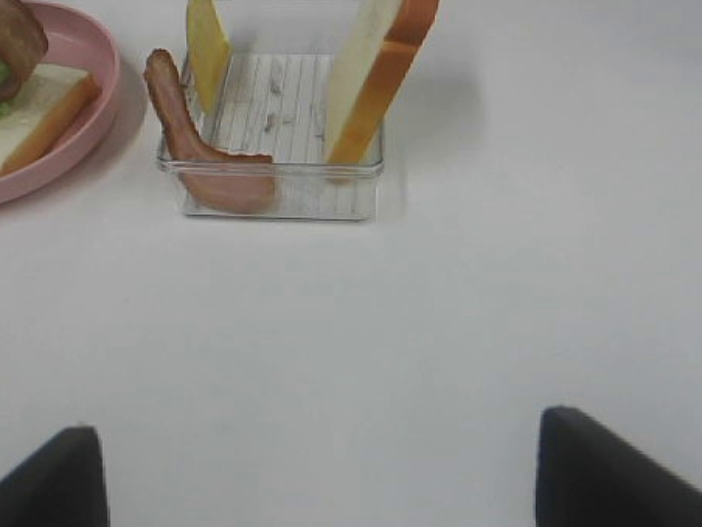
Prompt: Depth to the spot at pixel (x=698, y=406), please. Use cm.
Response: 39.8 cm

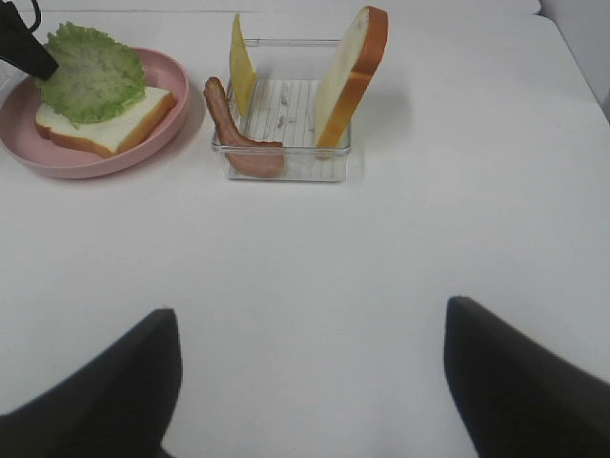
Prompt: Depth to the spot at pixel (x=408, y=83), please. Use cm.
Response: 57.4 cm

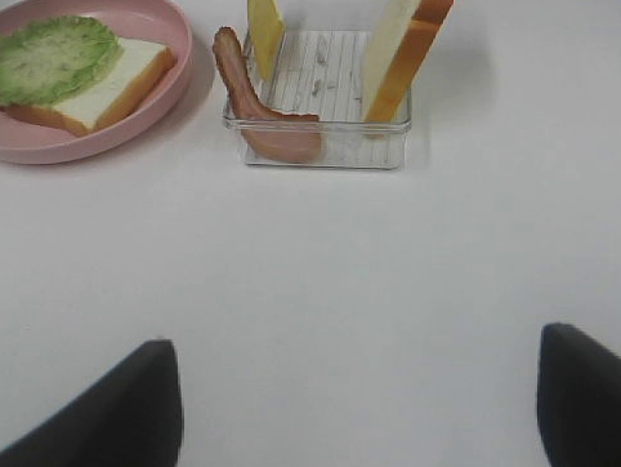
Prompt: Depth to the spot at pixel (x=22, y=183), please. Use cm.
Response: 49.2 cm

